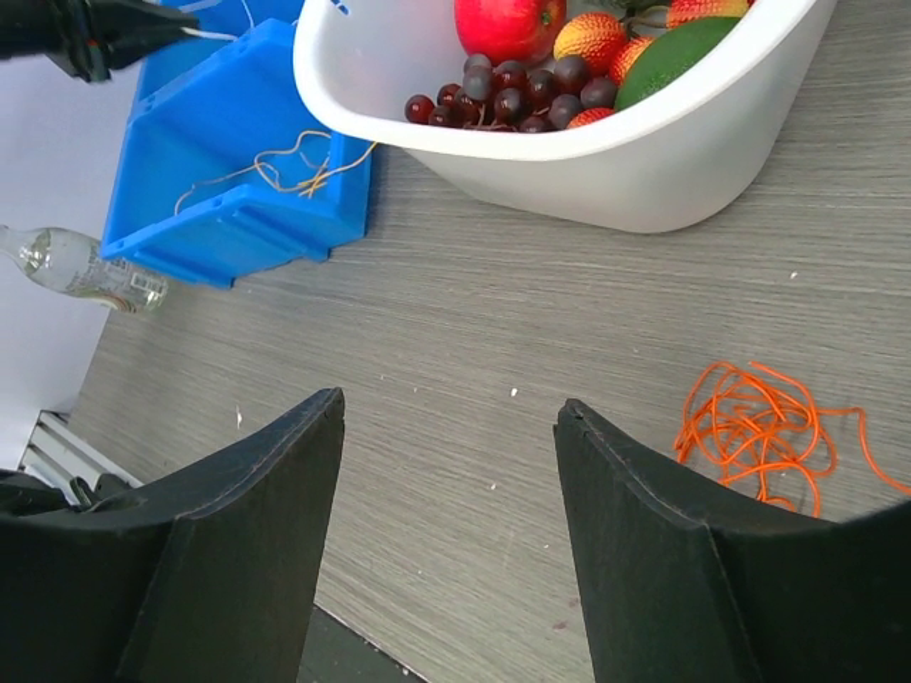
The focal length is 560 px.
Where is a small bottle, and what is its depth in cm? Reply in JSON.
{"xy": [54, 256], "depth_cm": 53.8}
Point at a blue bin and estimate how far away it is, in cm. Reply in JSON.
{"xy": [235, 107], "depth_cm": 50.6}
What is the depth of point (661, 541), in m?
0.074
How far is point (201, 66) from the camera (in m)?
0.477
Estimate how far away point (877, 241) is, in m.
0.277
